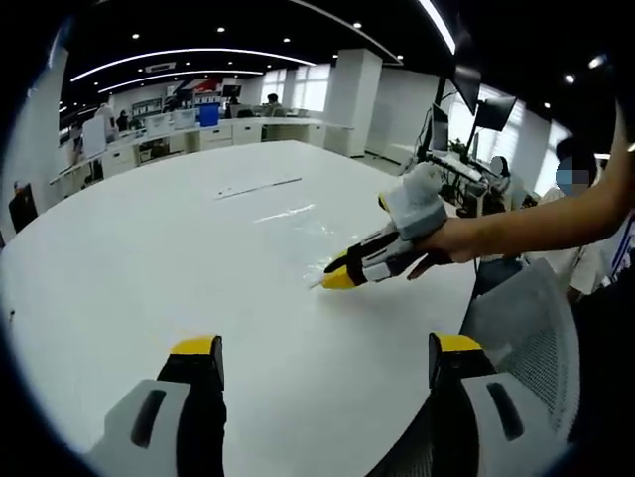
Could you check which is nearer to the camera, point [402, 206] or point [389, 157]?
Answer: Point [402, 206]
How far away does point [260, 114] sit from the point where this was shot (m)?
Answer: 3.690 m
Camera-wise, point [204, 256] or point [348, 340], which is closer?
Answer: Point [348, 340]
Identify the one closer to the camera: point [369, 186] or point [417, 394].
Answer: Point [417, 394]
